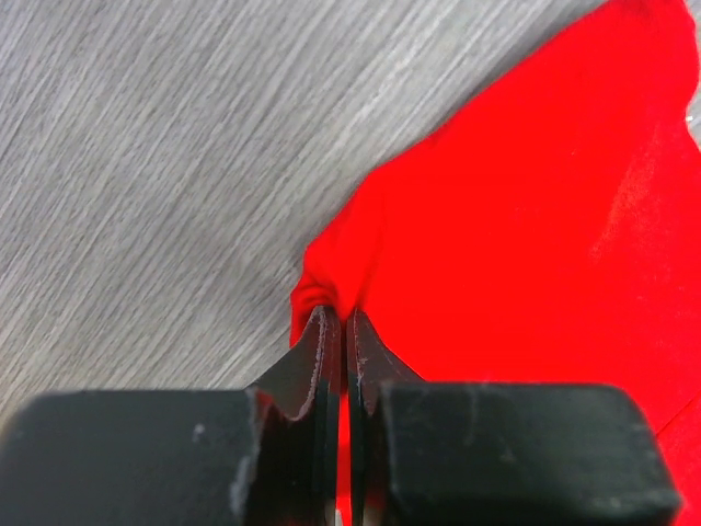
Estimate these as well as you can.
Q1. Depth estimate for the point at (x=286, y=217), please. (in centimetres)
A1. The point at (x=286, y=217) sits about 14.8 cm away.

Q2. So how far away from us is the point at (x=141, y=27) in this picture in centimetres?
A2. Looks like 13.4 cm.

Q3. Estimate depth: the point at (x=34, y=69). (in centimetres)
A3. Its depth is about 13.8 cm.

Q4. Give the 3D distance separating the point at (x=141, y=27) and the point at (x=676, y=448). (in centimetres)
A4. Estimated: 24.5 cm.

